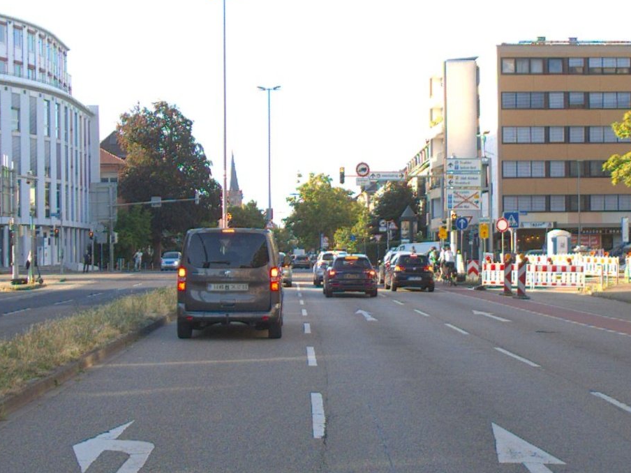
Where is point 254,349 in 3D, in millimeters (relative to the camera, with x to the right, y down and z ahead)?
(-991, 1730, 18172)

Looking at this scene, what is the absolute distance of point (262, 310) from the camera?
19.2 metres

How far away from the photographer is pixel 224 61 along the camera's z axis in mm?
57986

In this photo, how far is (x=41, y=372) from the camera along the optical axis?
41.7 ft

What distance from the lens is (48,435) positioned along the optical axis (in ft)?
31.6

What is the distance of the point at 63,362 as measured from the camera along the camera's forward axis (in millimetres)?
13954

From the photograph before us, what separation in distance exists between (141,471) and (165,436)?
5.47 feet

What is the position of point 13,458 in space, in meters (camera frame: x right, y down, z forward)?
(-2.27, 1.59, 8.46)

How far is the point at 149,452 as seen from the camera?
8818mm

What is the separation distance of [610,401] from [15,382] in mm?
6162

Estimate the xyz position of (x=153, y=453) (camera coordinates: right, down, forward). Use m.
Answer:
(-1.25, 1.61, 8.73)

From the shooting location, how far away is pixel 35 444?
9039 mm

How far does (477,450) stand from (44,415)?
4.25 m

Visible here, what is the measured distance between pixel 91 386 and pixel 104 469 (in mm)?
4710

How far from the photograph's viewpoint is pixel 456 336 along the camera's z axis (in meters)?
20.8

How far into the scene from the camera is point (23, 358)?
45.8 feet

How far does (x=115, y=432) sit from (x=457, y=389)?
4574 millimetres

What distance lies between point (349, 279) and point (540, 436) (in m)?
28.1
